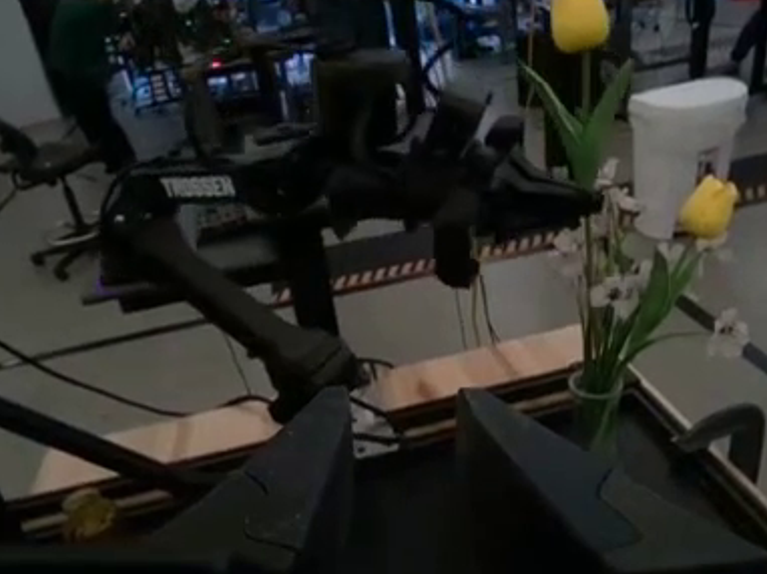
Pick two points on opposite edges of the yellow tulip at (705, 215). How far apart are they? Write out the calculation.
Physical size ~ 4.8 cm
Edge pixels: (698, 238), (718, 179)
Size in the image = sqrt((718 - 698)**2 + (238 - 179)**2) = 62 px
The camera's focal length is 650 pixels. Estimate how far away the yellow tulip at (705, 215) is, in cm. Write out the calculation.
Depth = focal length * physical size / size in the image = 650 * 4.8 / 62 = 50.3 cm
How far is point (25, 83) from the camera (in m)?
5.484
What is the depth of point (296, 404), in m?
0.690
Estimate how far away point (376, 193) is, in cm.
51.6
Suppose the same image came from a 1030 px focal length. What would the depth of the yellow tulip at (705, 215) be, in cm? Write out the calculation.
Depth = focal length * physical size / size in the image = 1030 * 4.8 / 62 = 79.7 cm
